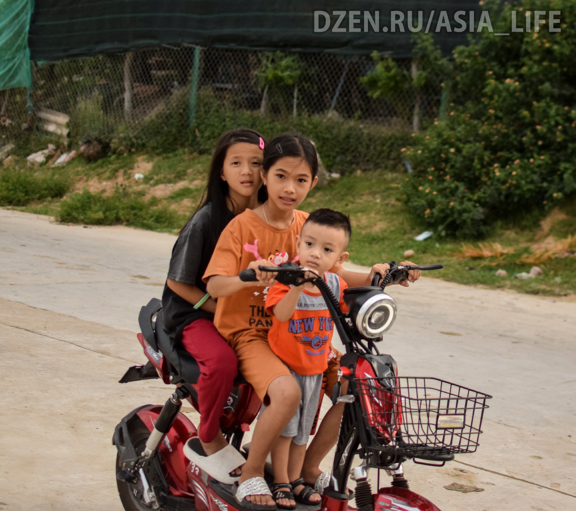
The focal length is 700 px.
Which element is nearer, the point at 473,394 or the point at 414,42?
the point at 473,394

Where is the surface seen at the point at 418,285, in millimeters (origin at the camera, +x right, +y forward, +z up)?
(1476, 7914, -339)

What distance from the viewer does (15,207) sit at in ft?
40.0

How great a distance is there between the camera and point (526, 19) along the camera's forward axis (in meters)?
9.71

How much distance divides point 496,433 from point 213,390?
7.03ft

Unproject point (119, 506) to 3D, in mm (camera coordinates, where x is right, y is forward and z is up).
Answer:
(-664, 2768, -990)

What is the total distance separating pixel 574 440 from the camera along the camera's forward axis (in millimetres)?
3791

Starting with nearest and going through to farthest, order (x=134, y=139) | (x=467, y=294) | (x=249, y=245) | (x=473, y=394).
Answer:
(x=249, y=245) → (x=473, y=394) → (x=467, y=294) → (x=134, y=139)

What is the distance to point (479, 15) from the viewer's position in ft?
35.6

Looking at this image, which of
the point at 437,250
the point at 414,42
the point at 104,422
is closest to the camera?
the point at 104,422

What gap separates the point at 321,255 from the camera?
6.95ft

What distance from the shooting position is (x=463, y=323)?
6.28m

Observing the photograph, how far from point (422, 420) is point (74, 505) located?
2091 mm

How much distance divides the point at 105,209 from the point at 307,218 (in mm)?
9440

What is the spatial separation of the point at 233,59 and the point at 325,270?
36.9 feet

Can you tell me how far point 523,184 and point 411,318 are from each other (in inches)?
146

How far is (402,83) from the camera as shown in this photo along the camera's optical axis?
11.5 meters

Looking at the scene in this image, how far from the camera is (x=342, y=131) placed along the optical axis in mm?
11945

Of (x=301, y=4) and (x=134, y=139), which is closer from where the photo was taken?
(x=301, y=4)

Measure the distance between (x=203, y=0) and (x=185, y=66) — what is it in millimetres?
1374

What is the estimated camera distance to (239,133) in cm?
265

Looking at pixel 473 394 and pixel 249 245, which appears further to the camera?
pixel 473 394

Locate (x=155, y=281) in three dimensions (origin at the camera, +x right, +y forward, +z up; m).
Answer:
(-1.33, 7.02, -0.26)
